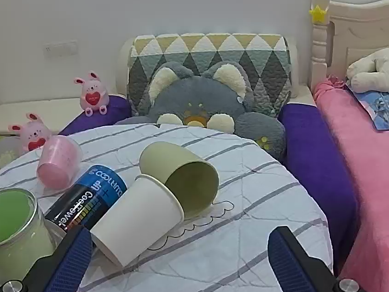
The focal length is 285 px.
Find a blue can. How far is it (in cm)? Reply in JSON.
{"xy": [87, 202], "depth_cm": 30.3}
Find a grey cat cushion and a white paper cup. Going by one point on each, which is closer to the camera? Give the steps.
Grey cat cushion: pixel (197, 104), depth ≈ 97.1 cm
White paper cup: pixel (138, 223), depth ≈ 27.9 cm
Depths: 27.9 < 97.1
Closer to the camera: white paper cup
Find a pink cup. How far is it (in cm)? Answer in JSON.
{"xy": [58, 161], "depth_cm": 39.8}
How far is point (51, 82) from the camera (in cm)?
152.1
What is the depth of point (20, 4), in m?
1.276
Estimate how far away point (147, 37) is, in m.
1.193
